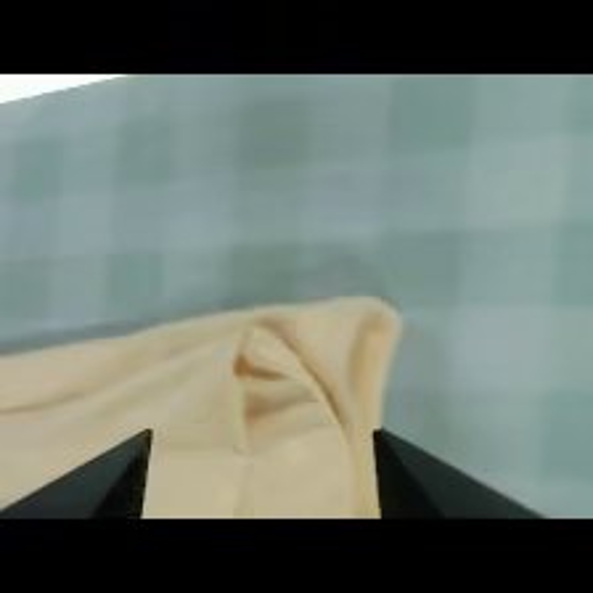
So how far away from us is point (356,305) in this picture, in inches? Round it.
The camera is 11 inches from point (356,305).
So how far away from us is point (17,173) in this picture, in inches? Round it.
The camera is 15 inches from point (17,173).
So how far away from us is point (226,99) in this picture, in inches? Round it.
The camera is 13 inches from point (226,99).
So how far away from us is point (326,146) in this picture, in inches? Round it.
The camera is 12 inches from point (326,146).
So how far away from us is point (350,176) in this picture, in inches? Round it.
The camera is 11 inches from point (350,176).
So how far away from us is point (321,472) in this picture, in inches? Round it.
The camera is 11 inches from point (321,472).
